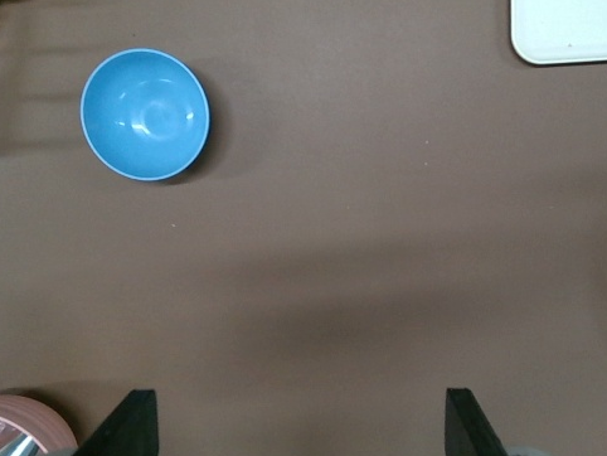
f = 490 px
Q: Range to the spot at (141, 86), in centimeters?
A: 54.2 cm
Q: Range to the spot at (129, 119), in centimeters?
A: 55.2 cm
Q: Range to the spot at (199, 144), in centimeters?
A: 53.1 cm
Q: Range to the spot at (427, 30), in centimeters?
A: 52.3 cm
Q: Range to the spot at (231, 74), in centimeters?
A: 55.0 cm
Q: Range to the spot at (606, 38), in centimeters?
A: 50.6 cm
